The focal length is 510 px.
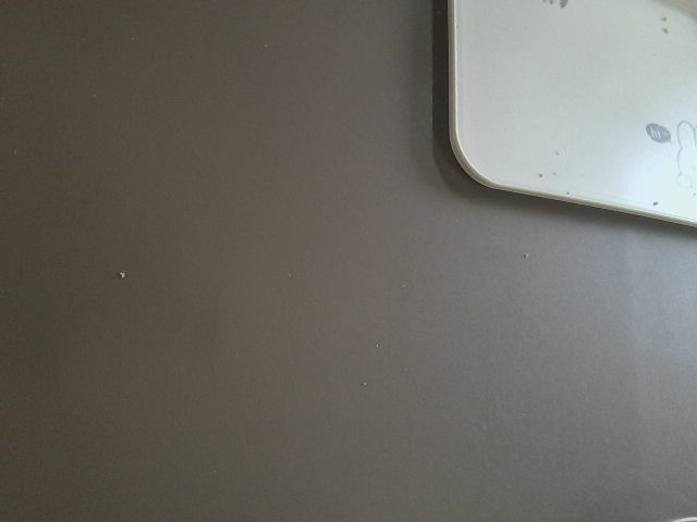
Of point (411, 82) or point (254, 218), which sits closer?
point (254, 218)

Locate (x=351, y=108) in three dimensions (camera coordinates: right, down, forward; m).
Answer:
(0.001, -0.097, 0.315)

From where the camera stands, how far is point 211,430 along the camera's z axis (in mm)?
252

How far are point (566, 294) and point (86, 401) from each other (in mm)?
297

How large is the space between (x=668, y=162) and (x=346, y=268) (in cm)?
29.6

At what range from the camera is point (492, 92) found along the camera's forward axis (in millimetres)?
356

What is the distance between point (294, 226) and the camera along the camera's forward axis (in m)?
0.29

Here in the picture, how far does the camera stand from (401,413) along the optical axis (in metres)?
0.29

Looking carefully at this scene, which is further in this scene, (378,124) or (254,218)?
(378,124)

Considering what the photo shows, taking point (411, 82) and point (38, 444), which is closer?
point (38, 444)

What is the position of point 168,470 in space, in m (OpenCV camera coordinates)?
(-0.086, 0.099, 0.241)

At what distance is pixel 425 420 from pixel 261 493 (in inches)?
3.90

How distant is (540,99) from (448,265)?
154 millimetres

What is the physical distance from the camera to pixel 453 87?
334 millimetres

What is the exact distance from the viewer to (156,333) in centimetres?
25.1

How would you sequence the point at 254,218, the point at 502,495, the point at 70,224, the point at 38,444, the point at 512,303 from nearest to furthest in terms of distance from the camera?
the point at 38,444 < the point at 70,224 < the point at 254,218 < the point at 502,495 < the point at 512,303

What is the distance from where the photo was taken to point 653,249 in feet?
1.27

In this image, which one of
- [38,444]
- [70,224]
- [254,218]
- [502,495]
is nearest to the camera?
[38,444]

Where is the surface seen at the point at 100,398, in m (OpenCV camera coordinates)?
(-0.116, 0.063, 0.237)

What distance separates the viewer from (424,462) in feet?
0.94

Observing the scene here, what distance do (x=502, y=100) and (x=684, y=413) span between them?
0.860ft

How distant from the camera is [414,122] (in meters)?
0.33

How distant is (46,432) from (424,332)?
20.0 cm
